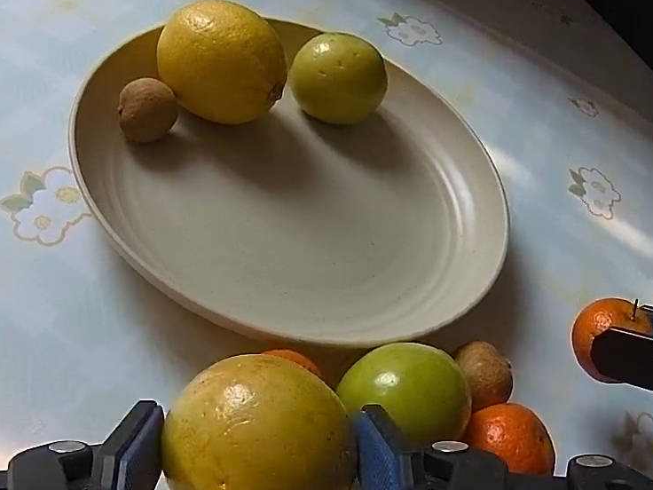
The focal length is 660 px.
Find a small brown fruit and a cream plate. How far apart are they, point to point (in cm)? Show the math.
Small brown fruit: pixel (146, 101), depth ≈ 27.6 cm
Cream plate: pixel (285, 225), depth ≈ 28.3 cm
Gap in the image plane ≈ 8.0 cm
Depth gap = 28.3 − 27.6 = 0.7 cm
Distance = √(gap in the image plane² + depth gap²) = √(8.0² + 0.7²) = 8.0 cm
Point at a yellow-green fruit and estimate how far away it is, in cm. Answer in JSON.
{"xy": [255, 446], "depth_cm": 12.8}
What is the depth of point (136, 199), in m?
0.27
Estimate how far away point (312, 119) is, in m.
0.33
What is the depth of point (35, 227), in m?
0.25
